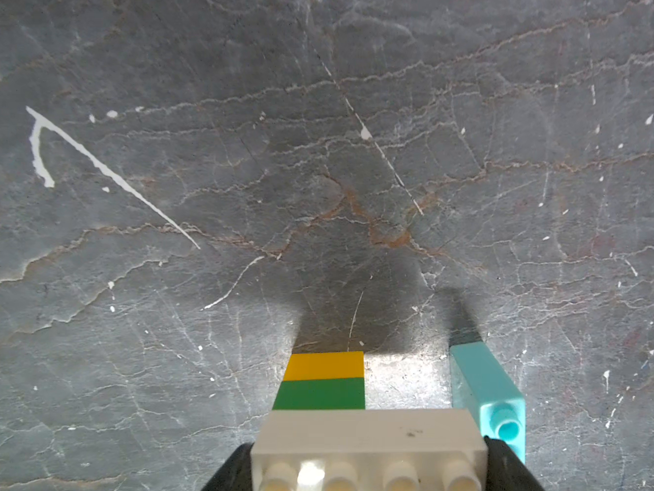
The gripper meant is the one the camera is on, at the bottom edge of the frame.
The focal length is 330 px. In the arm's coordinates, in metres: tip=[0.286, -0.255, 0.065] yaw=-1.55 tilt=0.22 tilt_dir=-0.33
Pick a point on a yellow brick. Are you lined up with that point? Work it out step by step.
Yellow brick: at (317, 366)
Spot straight below the gripper: (371, 465)
Gap right in the picture ~ -0.018 m
Gap up in the picture ~ 0.007 m
Picture right, in the arm's axes = (cos(yaw), sin(yaw)) = (cos(-1.55), sin(-1.55)) = (0.021, -1.000)
Picture up, in the arm's axes = (-sin(yaw), cos(yaw)) = (1.000, 0.021)
Move = gap right * picture right + gap up * picture up = -0.018 * (0.021, -1.000) + 0.007 * (1.000, 0.021) = (0.007, 0.018) m
Target = tip + move = (0.286, -0.255) + (0.007, 0.018) = (0.293, -0.237) m
Length of the move = sqrt(0.007**2 + 0.018**2) = 0.019 m
Lined up (within 0.02 m)? 0.019 < 0.02, so yes
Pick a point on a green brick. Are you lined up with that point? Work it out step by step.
Green brick: at (317, 394)
Spot straight below the gripper: (371, 465)
Gap right in the picture ~ -0.017 m
Gap up in the picture ~ 0.005 m
Picture right, in the arm's axes = (cos(yaw), sin(yaw)) = (cos(-1.55), sin(-1.55)) = (0.021, -1.000)
Picture up, in the arm's axes = (-sin(yaw), cos(yaw)) = (1.000, 0.021)
Move = gap right * picture right + gap up * picture up = -0.017 * (0.021, -1.000) + 0.005 * (1.000, 0.021) = (0.005, 0.017) m
Target = tip + move = (0.286, -0.255) + (0.005, 0.017) = (0.291, -0.238) m
Length of the move = sqrt(0.005**2 + 0.017**2) = 0.018 m
Lined up (within 0.02 m)? 0.018 < 0.02, so yes
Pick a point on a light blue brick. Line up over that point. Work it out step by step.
Light blue brick: at (484, 388)
Spot straight below the gripper: (371, 465)
Gap right in the picture ~ 0.042 m
Gap up in the picture ~ 0.008 m
Picture right, in the arm's axes = (cos(yaw), sin(yaw)) = (cos(-1.55), sin(-1.55)) = (0.021, -1.000)
Picture up, in the arm's axes = (-sin(yaw), cos(yaw)) = (1.000, 0.021)
Move = gap right * picture right + gap up * picture up = 0.042 * (0.021, -1.000) + 0.008 * (1.000, 0.021) = (0.009, -0.042) m
Target = tip + move = (0.286, -0.255) + (0.009, -0.042) = (0.295, -0.297) m
Length of the move = sqrt(0.009**2 + (-0.042)**2) = 0.043 m
Lined up before the move (within 0.02 m)? 0.043 >= 0.02, so no
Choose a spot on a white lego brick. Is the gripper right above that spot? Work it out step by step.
White lego brick: at (327, 458)
Spot straight below the gripper: (371, 465)
Gap right in the picture ~ -0.012 m
Gap up in the picture ~ 0.009 m
Picture right, in the arm's axes = (cos(yaw), sin(yaw)) = (cos(-1.55), sin(-1.55)) = (0.021, -1.000)
Picture up, in the arm's axes = (-sin(yaw), cos(yaw)) = (1.000, 0.021)
Move = gap right * picture right + gap up * picture up = -0.012 * (0.021, -1.000) + 0.009 * (1.000, 0.021) = (0.009, 0.012) m
Target = tip + move = (0.286, -0.255) + (0.009, 0.012) = (0.295, -0.243) m
Length of the move = sqrt(0.009**2 + 0.012**2) = 0.015 m
Lined up (within 0.02 m)? 0.015 < 0.02, so yes
